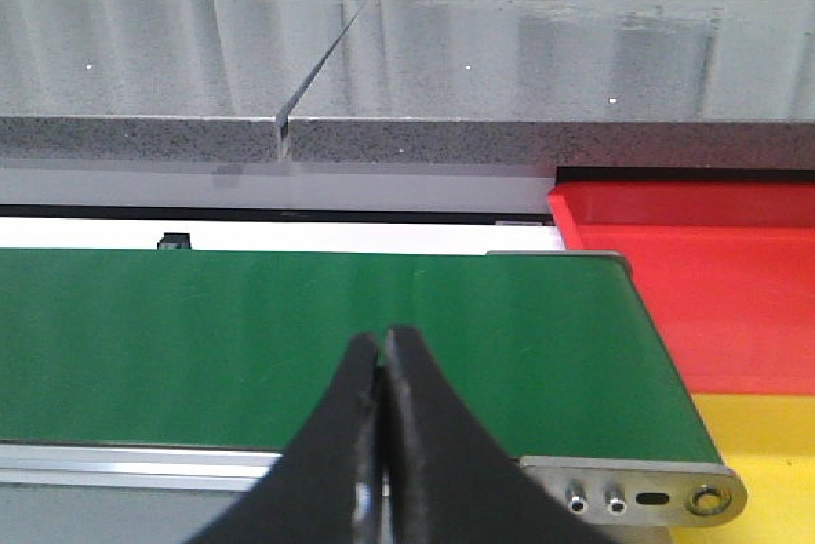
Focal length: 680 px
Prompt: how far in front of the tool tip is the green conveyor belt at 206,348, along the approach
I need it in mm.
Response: approximately 174 millimeters

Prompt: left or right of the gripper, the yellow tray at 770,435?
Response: right

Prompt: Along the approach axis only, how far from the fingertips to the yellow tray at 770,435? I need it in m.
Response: approximately 0.181 meters

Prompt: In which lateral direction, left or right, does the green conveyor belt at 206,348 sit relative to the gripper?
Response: left

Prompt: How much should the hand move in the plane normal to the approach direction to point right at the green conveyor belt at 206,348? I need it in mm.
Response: left 84 millimeters, down 106 millimeters

